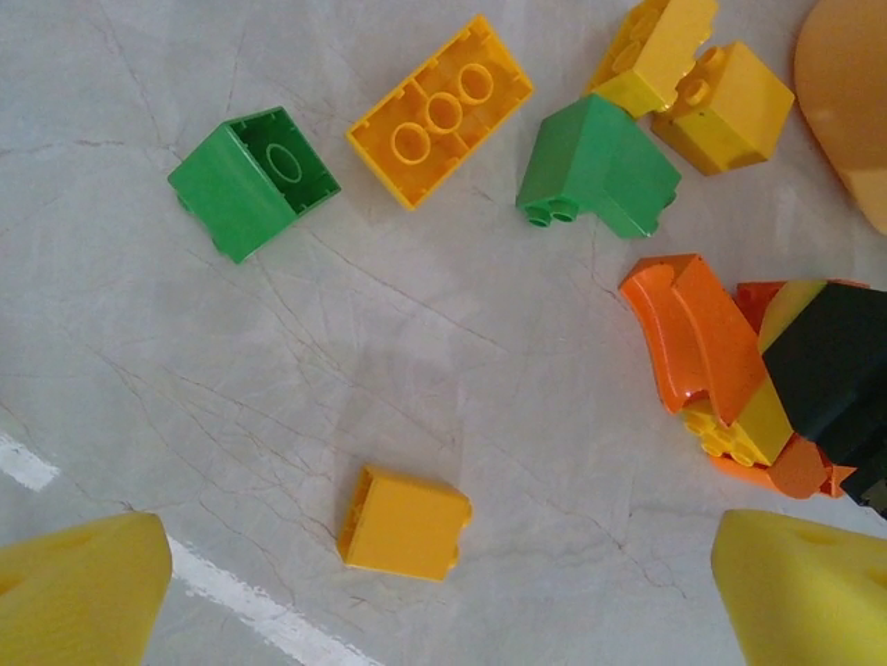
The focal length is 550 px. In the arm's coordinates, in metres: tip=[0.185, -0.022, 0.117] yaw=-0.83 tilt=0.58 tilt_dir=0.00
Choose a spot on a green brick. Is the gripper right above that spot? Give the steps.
Green brick: at (254, 176)
Spot straight below the gripper: (316, 426)
Error right in the image ≈ -0.023 m
Error up in the image ≈ 0.076 m
Image right, in the arm's axes = (cos(yaw), sin(yaw)) = (cos(-0.83), sin(-0.83)) = (0.675, -0.738)
Image up, in the arm's axes = (-sin(yaw), cos(yaw)) = (0.738, 0.675)
Move = error right × image right + error up × image up = -0.023 × (0.675, -0.738) + 0.076 × (0.738, 0.675) = (0.041, 0.068) m
Target = tip + move = (0.185, -0.022) + (0.041, 0.068) = (0.226, 0.046) m
Length of the move = √(0.041² + 0.068²) = 0.079 m
Lined up (within 0.02 m)? 0.079 ≥ 0.02, so no
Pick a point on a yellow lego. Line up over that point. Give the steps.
Yellow lego: at (423, 131)
Spot straight below the gripper: (316, 426)
Error right in the image ≈ 0.030 m
Error up in the image ≈ 0.097 m
Image right, in the arm's axes = (cos(yaw), sin(yaw)) = (cos(-0.83), sin(-0.83)) = (0.675, -0.738)
Image up, in the arm's axes = (-sin(yaw), cos(yaw)) = (0.738, 0.675)
Move = error right × image right + error up × image up = 0.030 × (0.675, -0.738) + 0.097 × (0.738, 0.675) = (0.092, 0.043) m
Target = tip + move = (0.185, -0.022) + (0.092, 0.043) = (0.277, 0.021) m
Length of the move = √(0.092² + 0.043²) = 0.102 m
Lined up before moving (within 0.02 m)? 0.102 ≥ 0.02, so no
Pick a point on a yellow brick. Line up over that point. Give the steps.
Yellow brick: at (725, 121)
Spot straight below the gripper: (316, 426)
Error right in the image ≈ 0.152 m
Error up in the image ≈ 0.113 m
Image right, in the arm's axes = (cos(yaw), sin(yaw)) = (cos(-0.83), sin(-0.83)) = (0.675, -0.738)
Image up, in the arm's axes = (-sin(yaw), cos(yaw)) = (0.738, 0.675)
Move = error right × image right + error up × image up = 0.152 × (0.675, -0.738) + 0.113 × (0.738, 0.675) = (0.186, -0.036) m
Target = tip + move = (0.185, -0.022) + (0.186, -0.036) = (0.371, -0.058) m
Length of the move = √(0.186² + (-0.036)²) = 0.189 m
Lined up before moving (within 0.02 m)? 0.189 ≥ 0.02, so no
